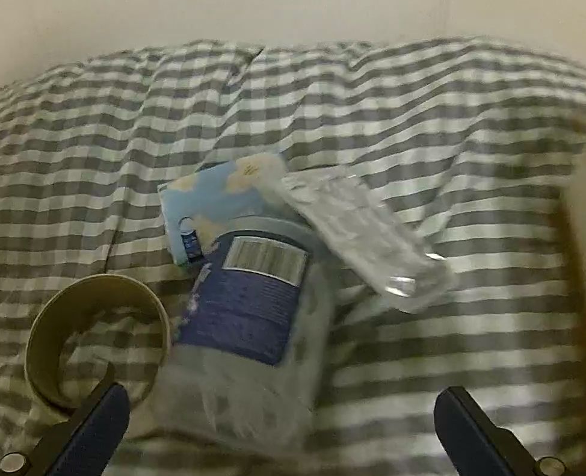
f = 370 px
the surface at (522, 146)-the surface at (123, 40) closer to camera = The surface at (522, 146)
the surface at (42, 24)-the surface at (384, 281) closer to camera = The surface at (384, 281)
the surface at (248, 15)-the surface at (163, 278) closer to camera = The surface at (163, 278)
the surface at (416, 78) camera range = 9.1 inches
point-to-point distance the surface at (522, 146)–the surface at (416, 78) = 3.3 inches
